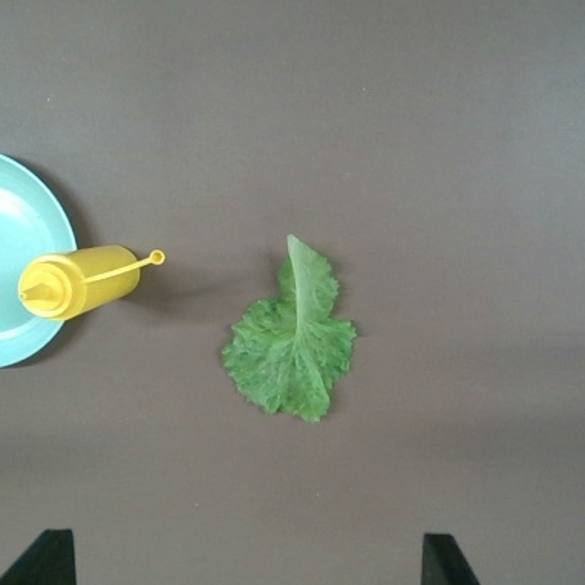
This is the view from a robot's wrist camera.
**Lateral avoidance of the yellow squeeze bottle: which direction should the gripper move?**
right

**The leaf doesn't move. Which way, right or left, does the yellow squeeze bottle need to travel in the image to reach it?**
right

**Which vertical direction, in this photo, should the gripper move to close the distance between itself and the yellow squeeze bottle?**
up

